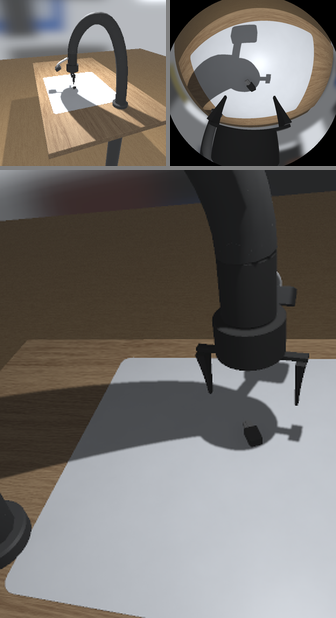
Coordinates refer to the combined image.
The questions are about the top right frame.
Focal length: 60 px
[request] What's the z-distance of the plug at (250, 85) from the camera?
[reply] 16.2 centimetres
